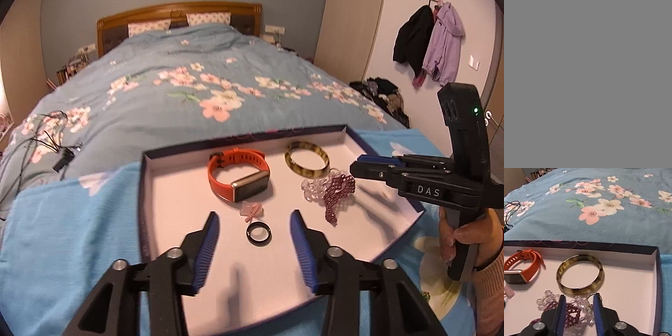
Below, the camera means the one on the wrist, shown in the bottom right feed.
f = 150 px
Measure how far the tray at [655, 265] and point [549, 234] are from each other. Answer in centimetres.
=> Estimated: 33.0 centimetres.
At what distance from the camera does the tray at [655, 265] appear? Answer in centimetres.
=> It's 15.9 centimetres away.
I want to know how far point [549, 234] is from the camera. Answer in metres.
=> Close to 0.416 metres.
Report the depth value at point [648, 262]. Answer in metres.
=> Maybe 0.172 metres.
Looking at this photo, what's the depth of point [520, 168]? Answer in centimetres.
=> 225.4 centimetres or so.
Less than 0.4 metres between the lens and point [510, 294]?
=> yes
